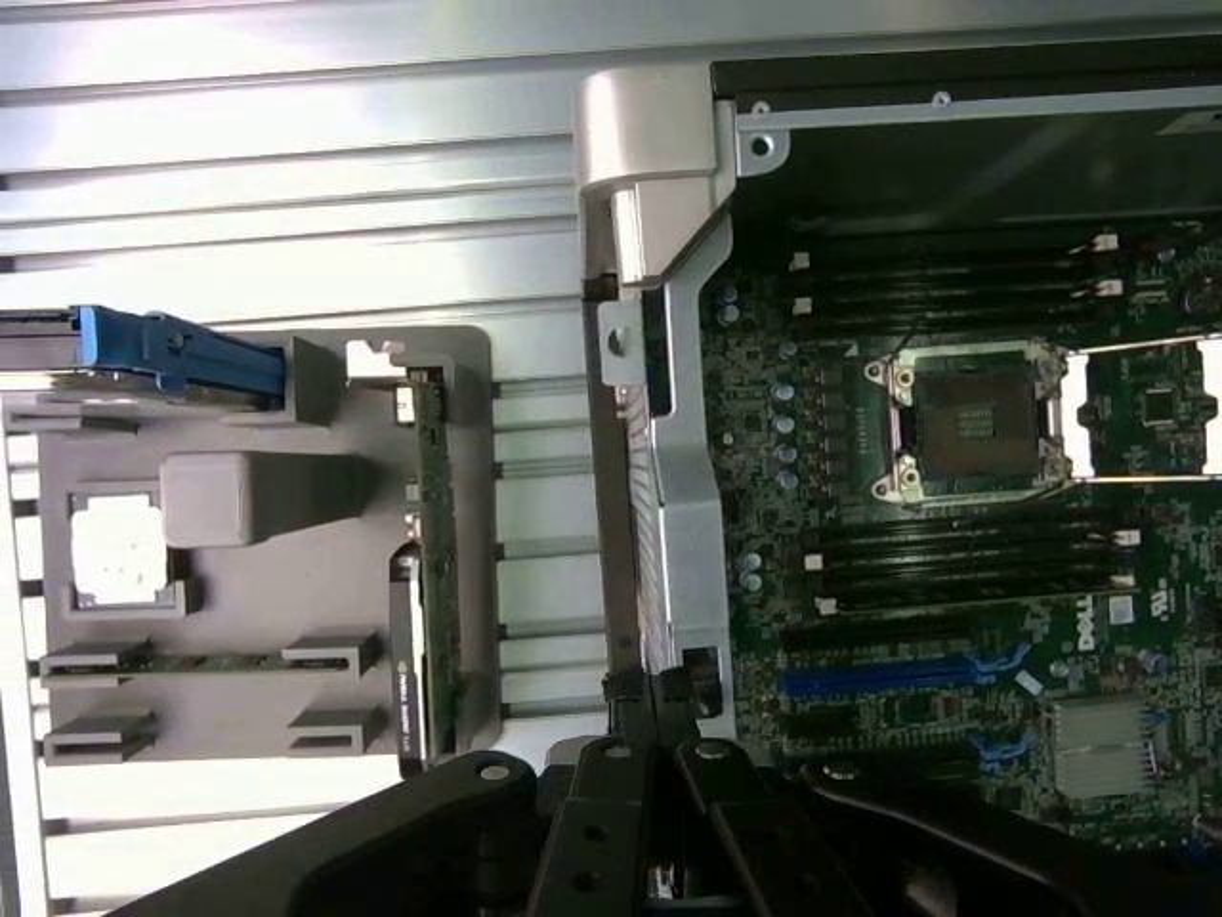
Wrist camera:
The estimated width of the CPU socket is 8.3 cm.
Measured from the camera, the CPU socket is 35.4 cm away.
